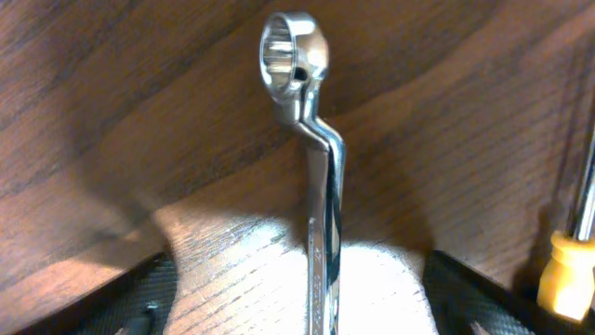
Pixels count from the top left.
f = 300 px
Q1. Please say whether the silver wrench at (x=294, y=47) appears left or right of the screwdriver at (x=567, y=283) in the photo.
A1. Left.

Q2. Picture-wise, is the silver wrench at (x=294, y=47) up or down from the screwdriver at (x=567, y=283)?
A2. Up.

